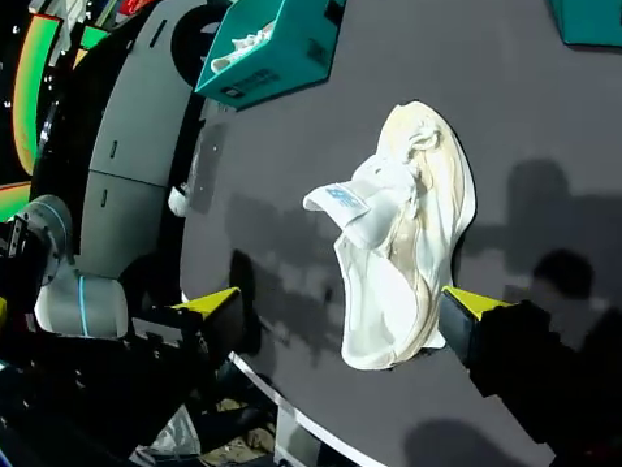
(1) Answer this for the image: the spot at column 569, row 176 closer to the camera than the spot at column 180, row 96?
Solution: Yes.
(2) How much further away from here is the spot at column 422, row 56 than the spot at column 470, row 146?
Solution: 1.7 inches.
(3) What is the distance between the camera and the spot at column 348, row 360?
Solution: 9.0 inches.
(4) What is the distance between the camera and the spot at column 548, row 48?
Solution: 6.8 inches.
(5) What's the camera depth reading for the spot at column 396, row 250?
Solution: 8.4 inches.
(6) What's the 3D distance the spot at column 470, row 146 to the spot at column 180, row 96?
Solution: 105.7 inches.
